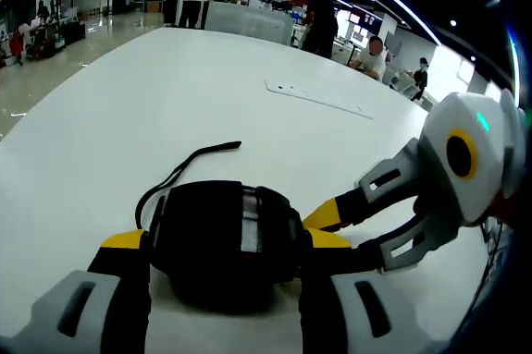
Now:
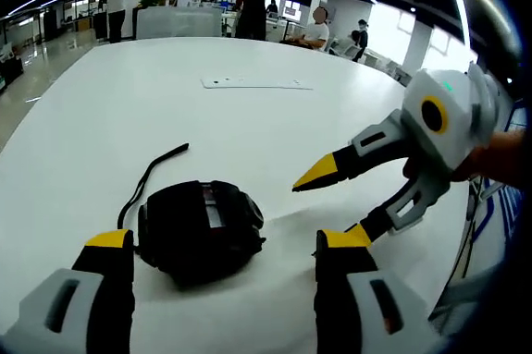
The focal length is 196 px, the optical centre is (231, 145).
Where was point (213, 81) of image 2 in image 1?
[277, 86]
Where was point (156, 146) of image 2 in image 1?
[204, 136]
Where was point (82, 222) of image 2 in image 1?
[102, 191]
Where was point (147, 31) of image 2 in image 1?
[215, 26]
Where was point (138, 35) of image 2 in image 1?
[206, 27]
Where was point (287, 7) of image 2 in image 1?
[355, 32]
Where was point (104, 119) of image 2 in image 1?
[155, 96]
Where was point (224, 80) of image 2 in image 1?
[288, 88]
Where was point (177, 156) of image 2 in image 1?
[225, 152]
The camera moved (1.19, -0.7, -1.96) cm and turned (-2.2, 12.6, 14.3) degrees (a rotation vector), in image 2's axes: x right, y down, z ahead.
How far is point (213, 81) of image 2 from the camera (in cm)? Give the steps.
In image 1: (277, 86)
Lens distortion: small
With the camera's turn undone = (277, 86) rotated by (2.2, -12.6, -14.3) degrees = (217, 75)
Disparity in y = 75 - 81 = -6 px, too small to triangulate
Estimated depth ≈ 44.0 cm
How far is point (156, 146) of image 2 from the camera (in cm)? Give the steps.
In image 1: (204, 136)
Lens distortion: small
With the camera's turn undone = (204, 136) rotated by (2.2, -12.6, -14.3) degrees = (156, 141)
Disparity in y = 141 - 146 = -5 px, too small to triangulate
Estimated depth ≈ 26.0 cm
